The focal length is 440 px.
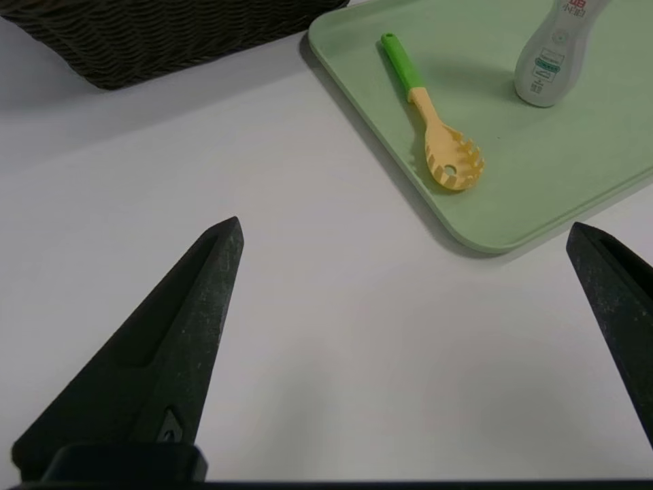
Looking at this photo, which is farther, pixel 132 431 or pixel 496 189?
pixel 496 189

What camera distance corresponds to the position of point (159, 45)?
0.337 meters

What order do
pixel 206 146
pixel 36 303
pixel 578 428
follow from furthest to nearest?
pixel 206 146 → pixel 36 303 → pixel 578 428

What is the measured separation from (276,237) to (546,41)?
238 millimetres

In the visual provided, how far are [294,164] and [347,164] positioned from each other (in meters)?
0.038

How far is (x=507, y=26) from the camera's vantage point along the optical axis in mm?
395

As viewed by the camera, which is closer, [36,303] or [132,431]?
[132,431]

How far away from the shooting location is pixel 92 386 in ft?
0.243

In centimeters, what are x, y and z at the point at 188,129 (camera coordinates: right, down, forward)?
(-10.3, -8.6, 34.0)

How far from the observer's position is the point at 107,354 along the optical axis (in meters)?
0.080

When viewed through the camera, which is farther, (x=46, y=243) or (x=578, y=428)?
(x=46, y=243)

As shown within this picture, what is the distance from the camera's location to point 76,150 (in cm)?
33.2

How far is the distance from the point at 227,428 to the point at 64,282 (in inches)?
5.39

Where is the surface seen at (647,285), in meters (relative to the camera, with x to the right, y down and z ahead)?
(0.070, 0.009, 0.089)

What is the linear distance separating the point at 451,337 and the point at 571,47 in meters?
0.222

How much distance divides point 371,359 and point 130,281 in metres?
0.154

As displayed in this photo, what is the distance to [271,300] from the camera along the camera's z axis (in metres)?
0.270

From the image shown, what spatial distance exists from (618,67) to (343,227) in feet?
0.977

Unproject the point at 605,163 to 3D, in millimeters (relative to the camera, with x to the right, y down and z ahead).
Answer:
(212, -62, 313)

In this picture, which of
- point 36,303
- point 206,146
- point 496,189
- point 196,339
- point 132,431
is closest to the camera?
point 132,431

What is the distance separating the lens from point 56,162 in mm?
327

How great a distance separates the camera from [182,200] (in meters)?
0.309

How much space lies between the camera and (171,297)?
0.308 feet
